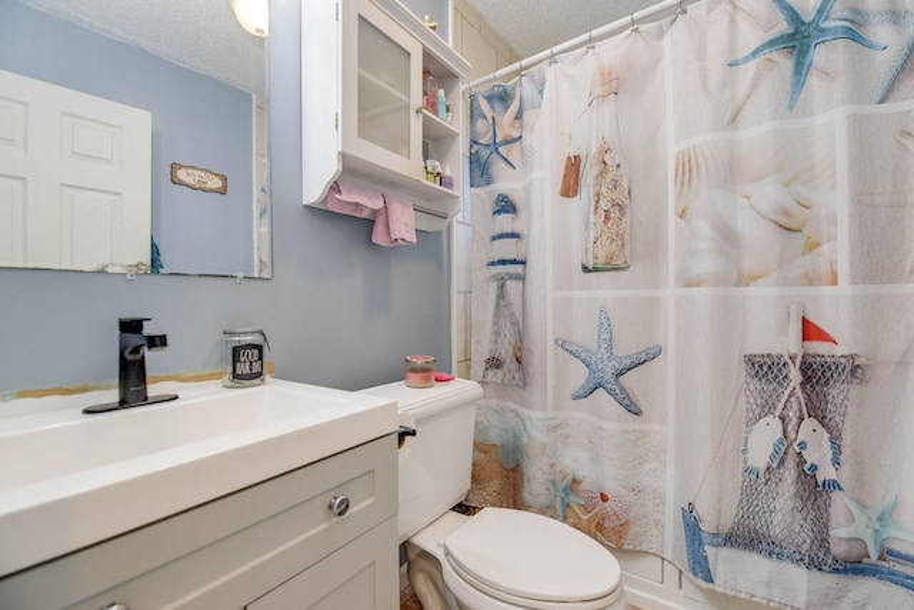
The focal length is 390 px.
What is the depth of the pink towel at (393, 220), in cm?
119.8
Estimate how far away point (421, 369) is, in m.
1.202
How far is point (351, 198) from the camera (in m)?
1.112
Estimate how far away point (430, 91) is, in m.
1.368
